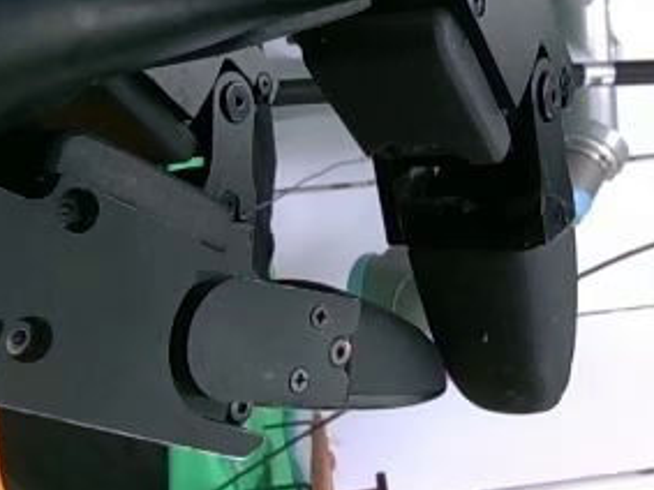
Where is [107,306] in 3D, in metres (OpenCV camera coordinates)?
(-0.024, 0.007, 0.104)

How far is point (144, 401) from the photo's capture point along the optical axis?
108 millimetres

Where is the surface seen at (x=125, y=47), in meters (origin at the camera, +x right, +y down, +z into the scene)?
(-0.016, -0.015, 0.073)

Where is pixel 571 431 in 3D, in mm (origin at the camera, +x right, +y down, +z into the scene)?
(571, 434, 2072)

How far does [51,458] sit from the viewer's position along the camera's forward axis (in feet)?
2.841

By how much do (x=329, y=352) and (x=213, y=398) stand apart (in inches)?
0.85

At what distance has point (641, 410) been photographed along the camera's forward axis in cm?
206.9

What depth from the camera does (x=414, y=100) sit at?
119mm

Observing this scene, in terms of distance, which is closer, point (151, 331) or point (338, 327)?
point (151, 331)

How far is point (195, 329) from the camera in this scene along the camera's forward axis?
0.371ft

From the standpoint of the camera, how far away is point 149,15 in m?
0.073

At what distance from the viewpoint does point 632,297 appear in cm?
205.4

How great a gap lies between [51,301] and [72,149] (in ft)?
0.053

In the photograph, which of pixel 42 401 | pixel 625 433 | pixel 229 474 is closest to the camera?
pixel 42 401

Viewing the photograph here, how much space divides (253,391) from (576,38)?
5.447 ft

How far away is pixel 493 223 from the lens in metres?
0.135

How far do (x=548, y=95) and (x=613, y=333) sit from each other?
2.068 meters

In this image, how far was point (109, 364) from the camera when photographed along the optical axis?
0.104 metres

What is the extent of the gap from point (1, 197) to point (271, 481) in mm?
1150

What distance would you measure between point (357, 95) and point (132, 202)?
3.3 centimetres

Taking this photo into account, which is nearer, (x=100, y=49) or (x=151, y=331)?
(x=100, y=49)

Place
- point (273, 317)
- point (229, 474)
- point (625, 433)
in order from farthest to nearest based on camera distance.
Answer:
1. point (625, 433)
2. point (229, 474)
3. point (273, 317)

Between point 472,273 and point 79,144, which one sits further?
point 472,273
